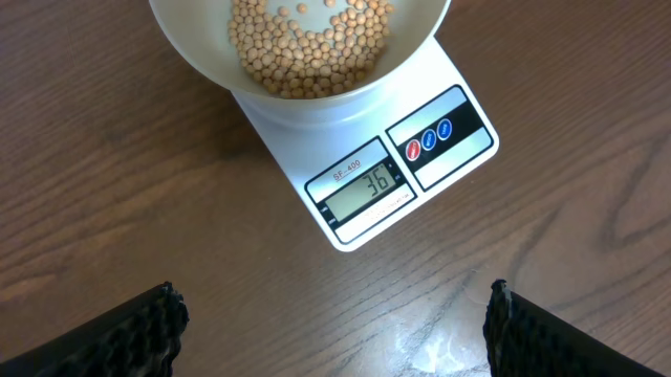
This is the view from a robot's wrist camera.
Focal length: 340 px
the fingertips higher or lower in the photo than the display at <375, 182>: lower
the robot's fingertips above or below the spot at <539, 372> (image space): above
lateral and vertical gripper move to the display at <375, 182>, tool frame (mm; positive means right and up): 29, -35
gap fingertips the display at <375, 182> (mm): 165
